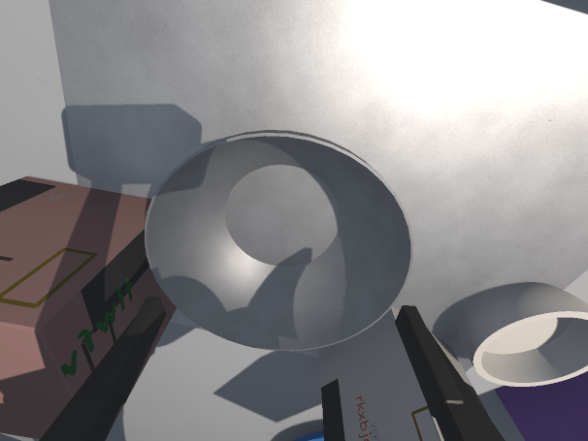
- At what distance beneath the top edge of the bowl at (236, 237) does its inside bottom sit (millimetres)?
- 47 millimeters
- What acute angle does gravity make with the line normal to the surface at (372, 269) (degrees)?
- 65°
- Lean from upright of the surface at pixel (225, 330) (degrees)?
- 3°
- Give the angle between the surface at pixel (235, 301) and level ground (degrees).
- 65°
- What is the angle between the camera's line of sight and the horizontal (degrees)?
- 61°
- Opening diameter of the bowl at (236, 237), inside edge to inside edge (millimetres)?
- 118 millimeters
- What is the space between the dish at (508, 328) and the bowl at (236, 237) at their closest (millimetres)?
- 86 millimeters
